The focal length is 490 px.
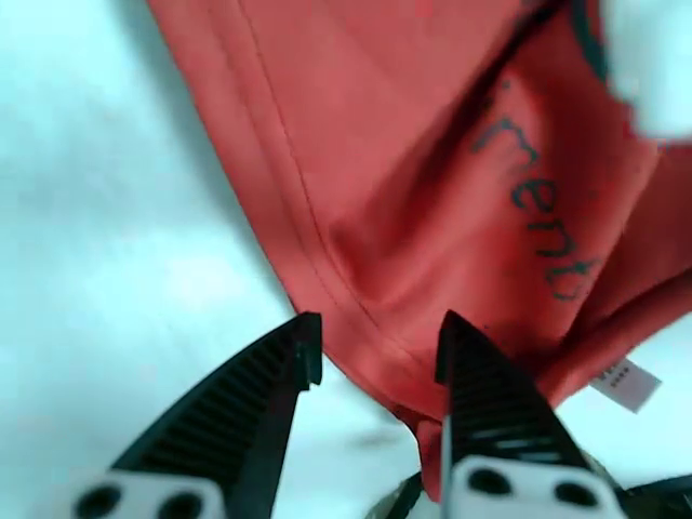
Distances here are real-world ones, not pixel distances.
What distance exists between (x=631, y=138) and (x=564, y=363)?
0.280 ft

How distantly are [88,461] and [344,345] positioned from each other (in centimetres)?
12.2

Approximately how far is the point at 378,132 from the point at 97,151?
0.079m

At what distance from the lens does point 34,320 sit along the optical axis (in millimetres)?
165

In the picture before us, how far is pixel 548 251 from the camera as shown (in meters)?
0.165

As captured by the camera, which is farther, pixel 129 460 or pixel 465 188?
pixel 465 188

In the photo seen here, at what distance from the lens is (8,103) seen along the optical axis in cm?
12.8

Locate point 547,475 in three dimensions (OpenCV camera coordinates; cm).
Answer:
(3.2, 3.4, 7.7)

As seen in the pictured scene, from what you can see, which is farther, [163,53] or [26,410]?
[26,410]

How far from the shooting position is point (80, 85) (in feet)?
0.419

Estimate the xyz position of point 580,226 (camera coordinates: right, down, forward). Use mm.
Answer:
(75, -10, 157)

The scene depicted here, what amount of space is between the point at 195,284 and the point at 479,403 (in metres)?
0.105

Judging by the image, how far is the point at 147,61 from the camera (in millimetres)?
126

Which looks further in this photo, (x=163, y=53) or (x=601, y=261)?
(x=601, y=261)

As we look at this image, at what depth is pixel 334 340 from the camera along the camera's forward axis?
0.178 m

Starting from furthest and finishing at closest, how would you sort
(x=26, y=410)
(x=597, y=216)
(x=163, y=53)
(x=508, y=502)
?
(x=26, y=410), (x=597, y=216), (x=163, y=53), (x=508, y=502)

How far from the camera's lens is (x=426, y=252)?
161 mm

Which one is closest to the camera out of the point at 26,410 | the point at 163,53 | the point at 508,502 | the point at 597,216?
the point at 508,502

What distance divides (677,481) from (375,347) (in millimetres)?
187

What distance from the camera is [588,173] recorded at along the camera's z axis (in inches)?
5.79

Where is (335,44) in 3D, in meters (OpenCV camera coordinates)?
(-0.003, -0.056, 0.128)

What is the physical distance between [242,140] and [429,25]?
59mm

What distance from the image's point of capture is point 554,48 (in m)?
0.129
